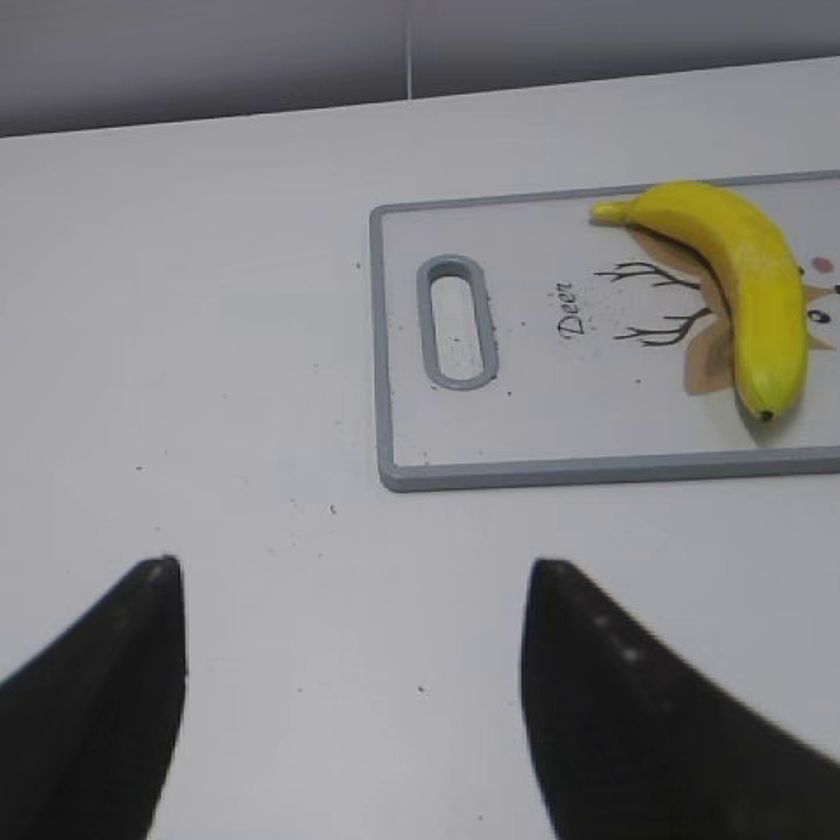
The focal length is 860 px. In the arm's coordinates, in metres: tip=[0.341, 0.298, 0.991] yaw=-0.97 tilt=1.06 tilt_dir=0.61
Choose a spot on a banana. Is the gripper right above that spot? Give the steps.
Banana: pixel (746, 252)
Going straight down, the gripper lands: below the picture
Gap right in the picture ≈ 0.212 m
Gap up in the picture ≈ 0.307 m
Picture right, in the arm's axes = (cos(yaw), sin(yaw)) = (cos(-0.97), sin(-0.97)) = (0.565, -0.825)
Picture up, in the arm's axes = (-sin(yaw), cos(yaw)) = (0.825, 0.565)
Move = gap right · picture right + gap up · picture up = 0.212 · (0.565, -0.825) + 0.307 · (0.825, 0.565) = (0.373, -0.001) m
Target = tip + move = (0.341, 0.298) + (0.373, -0.001) = (0.714, 0.297) m
Distance to move = √(0.373² + (-0.001)²) = 0.373 m
Lined up (within 0.02 m)? 0.373 ≥ 0.02, so no
